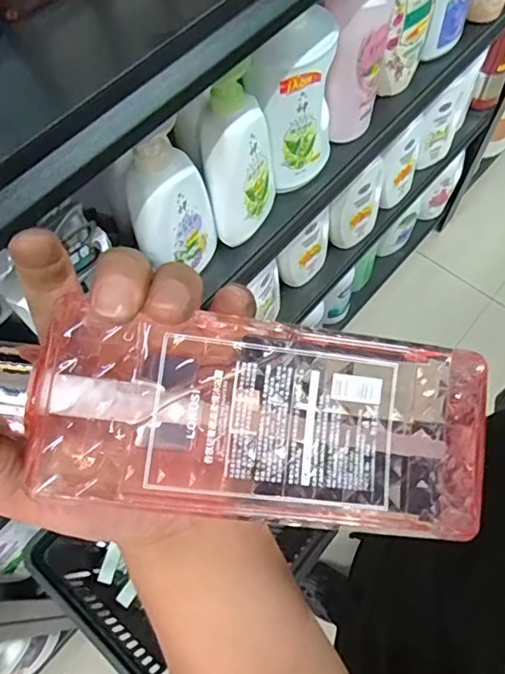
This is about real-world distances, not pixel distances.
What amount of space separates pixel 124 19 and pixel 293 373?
1.272ft

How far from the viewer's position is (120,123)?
1.246ft

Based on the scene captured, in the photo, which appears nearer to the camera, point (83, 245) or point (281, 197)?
point (83, 245)

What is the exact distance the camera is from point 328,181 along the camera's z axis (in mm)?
779

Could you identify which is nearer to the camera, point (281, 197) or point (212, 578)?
point (212, 578)

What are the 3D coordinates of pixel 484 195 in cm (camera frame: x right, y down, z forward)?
(80.6, -48.9, 183.5)

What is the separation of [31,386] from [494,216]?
1.982 metres

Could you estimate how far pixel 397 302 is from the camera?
175.3 cm

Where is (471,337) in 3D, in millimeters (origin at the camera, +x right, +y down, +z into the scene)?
(722, 1, 1750)

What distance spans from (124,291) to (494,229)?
1.981 m

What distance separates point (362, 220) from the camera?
1.064 metres

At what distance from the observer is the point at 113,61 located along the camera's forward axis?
442mm

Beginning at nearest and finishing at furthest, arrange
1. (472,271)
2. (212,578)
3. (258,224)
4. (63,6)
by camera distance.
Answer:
(212,578) → (63,6) → (258,224) → (472,271)

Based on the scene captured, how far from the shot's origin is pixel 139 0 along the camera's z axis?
17.29 inches

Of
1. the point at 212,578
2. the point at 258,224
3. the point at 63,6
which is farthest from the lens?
the point at 258,224

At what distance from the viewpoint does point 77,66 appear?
1.388ft

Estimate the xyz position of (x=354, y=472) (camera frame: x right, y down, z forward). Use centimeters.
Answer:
(3.8, 5.1, 19.9)

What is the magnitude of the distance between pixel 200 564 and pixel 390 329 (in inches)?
62.82

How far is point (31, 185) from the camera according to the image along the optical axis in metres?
0.358

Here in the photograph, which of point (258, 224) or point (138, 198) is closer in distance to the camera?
point (138, 198)

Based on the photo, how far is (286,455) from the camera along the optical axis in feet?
0.644

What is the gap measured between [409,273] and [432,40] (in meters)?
0.973

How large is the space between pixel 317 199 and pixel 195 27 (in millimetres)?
423
